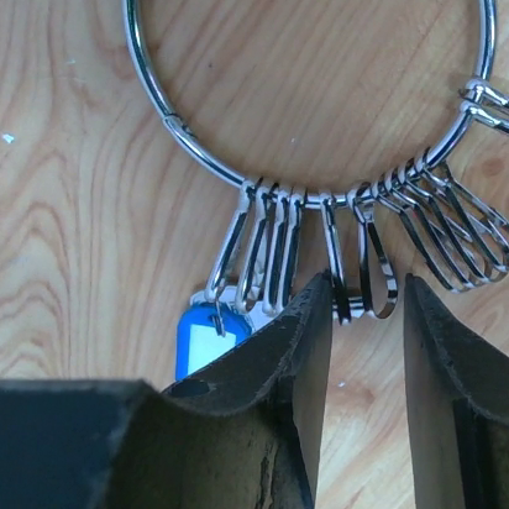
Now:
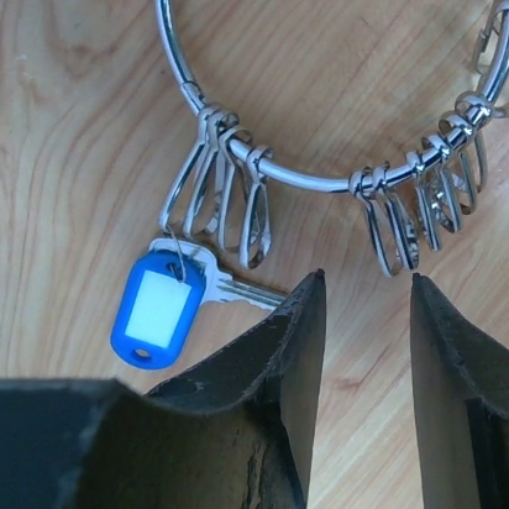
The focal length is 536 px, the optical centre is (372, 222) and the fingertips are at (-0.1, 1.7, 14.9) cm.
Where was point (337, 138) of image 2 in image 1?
[400, 124]
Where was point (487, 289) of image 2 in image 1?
out of view
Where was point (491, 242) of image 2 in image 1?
out of view
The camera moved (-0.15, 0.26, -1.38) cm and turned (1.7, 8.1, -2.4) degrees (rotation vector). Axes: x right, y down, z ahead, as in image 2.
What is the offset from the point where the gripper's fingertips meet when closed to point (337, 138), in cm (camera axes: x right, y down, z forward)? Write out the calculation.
In image 1: (400, 124)
Lens distortion: small
Corrected for the turn = (400, 124) rotated by (-1.7, -8.1, 2.4) degrees = (328, 140)
Parallax in x = 328 − 337 = -9 px, too small to triangulate
Depth ≈ 14.3 cm
Right of the camera = (x − centre x) × depth ÷ focal length = (337 − 372) × 14.3 ÷ 536 = -0.9 cm
Down from the camera = (y − centre y) × depth ÷ focal length = (138 − 222) × 14.3 ÷ 536 = -2.2 cm
From the fingertips = (right, down, depth) − fingertips = (-0.9, -2.2, 14.3) − (-0.1, 1.7, 14.9) = (-0.8, -3.9, -0.6) cm
Is that point where the fingertips would close? no
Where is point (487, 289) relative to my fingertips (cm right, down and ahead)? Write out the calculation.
In image 1: out of view, so can't triangulate
Depth ≈ 16.6 cm
Right of the camera = (x − centre x) × depth ÷ focal length = (487 − 372) × 16.6 ÷ 536 = 3.6 cm
Down from the camera = (y − centre y) × depth ÷ focal length = (289 − 222) × 16.6 ÷ 536 = 2.1 cm
From the fingertips = (right, down, depth) − fingertips = (3.6, 2.1, 16.6) − (-0.1, 1.7, 14.9) = (3.7, 0.4, 1.7) cm
Is that point where the fingertips would close? maybe
